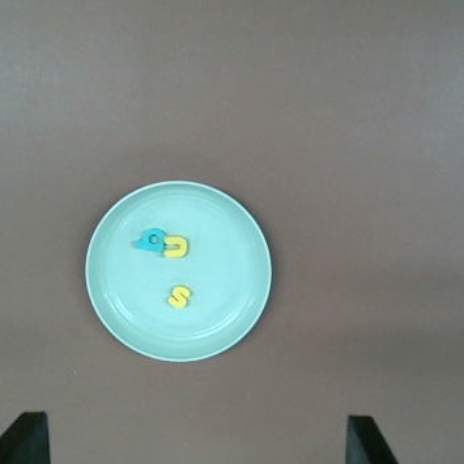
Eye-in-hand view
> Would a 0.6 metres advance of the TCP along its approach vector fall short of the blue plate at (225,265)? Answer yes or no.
No
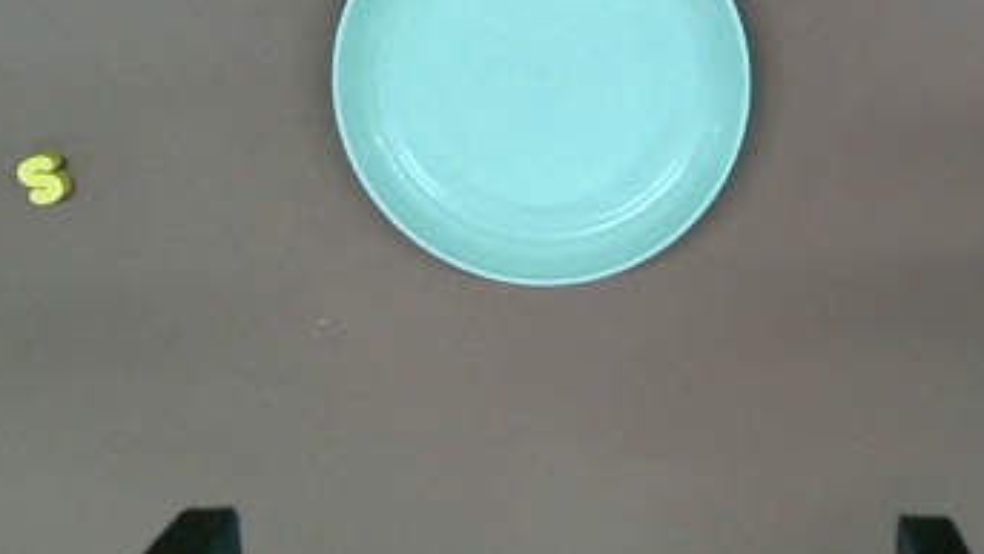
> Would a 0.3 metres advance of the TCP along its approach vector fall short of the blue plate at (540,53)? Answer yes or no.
Yes
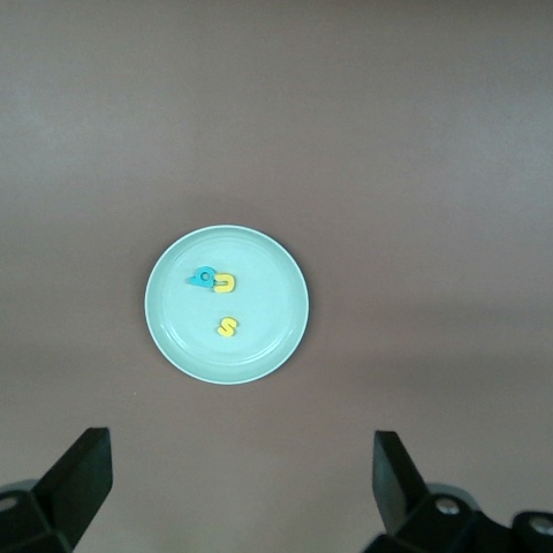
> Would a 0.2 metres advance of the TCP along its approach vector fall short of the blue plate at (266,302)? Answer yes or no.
Yes
